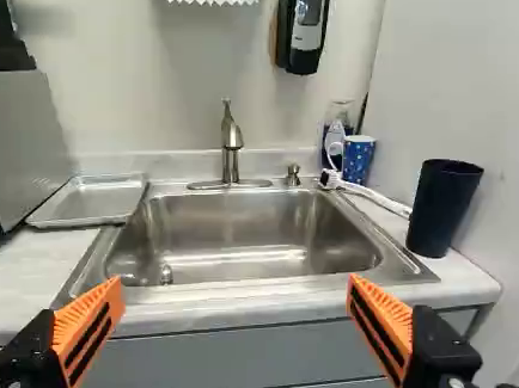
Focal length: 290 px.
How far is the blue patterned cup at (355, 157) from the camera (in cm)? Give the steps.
Real span ~ 13.3 cm
Opposite edges: (350, 182), (361, 135)
Span in the image = sqrt((361 - 350)**2 + (182 - 135)**2) = 48 px
Distance = focal length * real span / span in the image = 290 * 13.3 / 48 = 80.4 cm
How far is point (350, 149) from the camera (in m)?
0.81
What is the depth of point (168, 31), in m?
0.78
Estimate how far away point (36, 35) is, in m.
0.74
